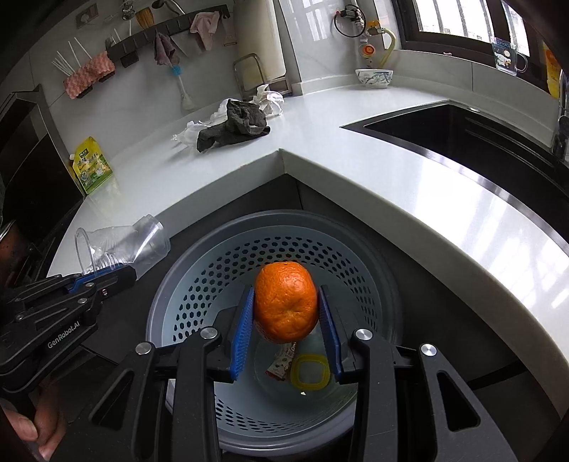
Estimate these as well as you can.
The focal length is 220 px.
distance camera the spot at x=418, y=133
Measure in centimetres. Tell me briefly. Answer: 32.5cm from the camera.
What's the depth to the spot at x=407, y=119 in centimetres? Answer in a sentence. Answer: I'd say 29.5cm.
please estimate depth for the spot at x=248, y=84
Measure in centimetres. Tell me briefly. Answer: Roughly 59.3cm from the viewpoint.
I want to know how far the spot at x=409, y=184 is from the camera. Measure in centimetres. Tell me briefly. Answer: Estimated at 15.4cm.
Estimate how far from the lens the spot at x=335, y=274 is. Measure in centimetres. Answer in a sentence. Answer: I'd estimate 28.5cm.
